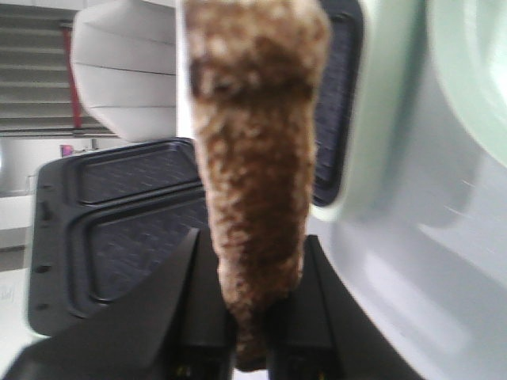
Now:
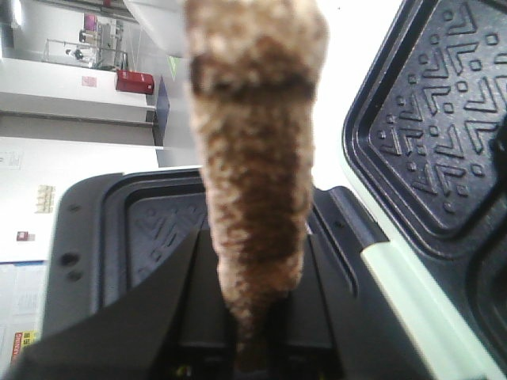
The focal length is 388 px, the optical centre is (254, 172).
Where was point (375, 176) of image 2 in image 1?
hidden
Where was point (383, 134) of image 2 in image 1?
hidden
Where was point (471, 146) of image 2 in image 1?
hidden
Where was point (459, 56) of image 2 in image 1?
hidden
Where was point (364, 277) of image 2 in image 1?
hidden
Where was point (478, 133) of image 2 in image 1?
hidden
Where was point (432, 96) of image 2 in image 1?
hidden
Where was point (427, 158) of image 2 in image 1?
hidden
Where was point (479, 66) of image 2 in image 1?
hidden
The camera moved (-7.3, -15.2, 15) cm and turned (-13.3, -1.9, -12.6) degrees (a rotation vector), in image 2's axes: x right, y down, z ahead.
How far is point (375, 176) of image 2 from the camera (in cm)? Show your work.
Match in image 1: hidden, so can't triangulate
Estimated depth: about 25.2 cm
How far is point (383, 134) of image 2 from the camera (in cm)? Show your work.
Match in image 1: hidden, so can't triangulate
Estimated depth: about 24.8 cm
